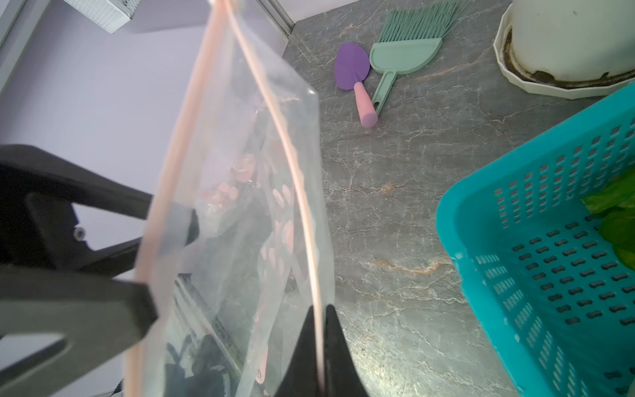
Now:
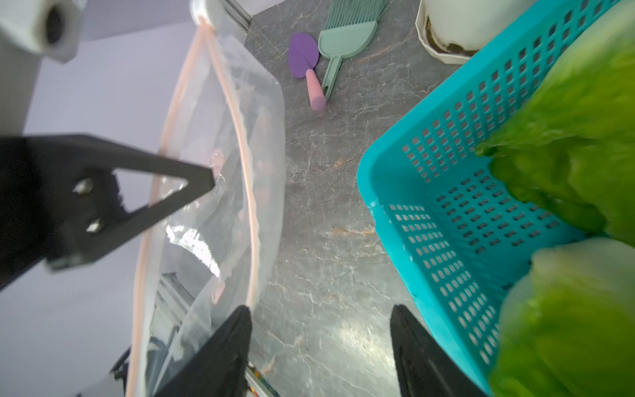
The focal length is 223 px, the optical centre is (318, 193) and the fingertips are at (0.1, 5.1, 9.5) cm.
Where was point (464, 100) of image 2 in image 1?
[587, 145]
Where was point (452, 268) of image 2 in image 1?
[548, 345]
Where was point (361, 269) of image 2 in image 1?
[409, 313]
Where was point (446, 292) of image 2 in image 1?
[558, 386]
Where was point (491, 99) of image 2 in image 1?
[617, 145]
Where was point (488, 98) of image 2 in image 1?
[614, 144]
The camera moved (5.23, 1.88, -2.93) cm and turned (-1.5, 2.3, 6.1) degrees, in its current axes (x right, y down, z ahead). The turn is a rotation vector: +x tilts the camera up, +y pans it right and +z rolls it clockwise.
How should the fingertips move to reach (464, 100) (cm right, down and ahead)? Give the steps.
Same point in image 1: (587, 145)
Lens distortion: small
Corrected for the turn = (587, 145) rotated by (1.5, -2.3, -6.1) degrees = (561, 114)
Disparity in x = 561 - 464 = 97 px
Pixels from centre = 561 - 318 = 243 px
Depth = (focal length * move right - pixels from centre * move ahead) / disparity = (223 * 5.23 - 243 * (-2.93)) / 97 = (1166.29 - (-711.99)) / 97 = 1878.28 / 97 = 19.4 cm
Right of the camera ≈ 12.7 cm
Down from the camera ≈ -7.5 cm
Offset = (right, down, depth) - fingertips = (12.7, -7.5, 19.4) - (0.1, 5.1, 9.5) = (12.6, -12.6, 9.9) cm
Would closing now pinch that exact spot? no
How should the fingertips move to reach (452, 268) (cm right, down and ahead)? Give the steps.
Same point in image 1: (548, 345)
Lens distortion: small
Corrected for the turn = (548, 345) rotated by (1.5, -2.3, -6.1) degrees = (540, 308)
Disparity in x = 540 - 452 = 88 px
Pixels from centre = 540 - 318 = 222 px
Depth = (focal length * move right - pixels from centre * move ahead) / disparity = (223 * 5.23 - 222 * (-2.93)) / 88 = (1166.29 - (-650.46)) / 88 = 1816.75 / 88 = 20.6 cm
Right of the camera ≈ 12.3 cm
Down from the camera ≈ 6.5 cm
Offset = (right, down, depth) - fingertips = (12.3, 6.5, 20.6) - (0.1, 5.1, 9.5) = (12.2, 1.4, 11.1) cm
Would closing now pinch that exact spot? no
